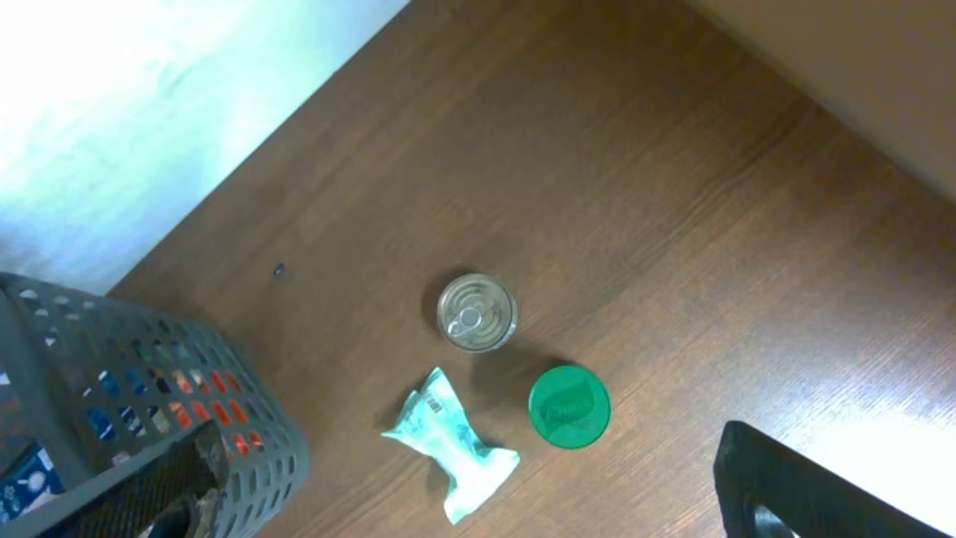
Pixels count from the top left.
> State whether the green-lidded jar at (569, 402) appears left or right of the gripper.
(a) right
(b) left
a
> What is the forward (approach-axis) distance from the jaw tips to the green-lidded jar at (569, 402)?
(a) 14.5cm
(b) 23.7cm
b
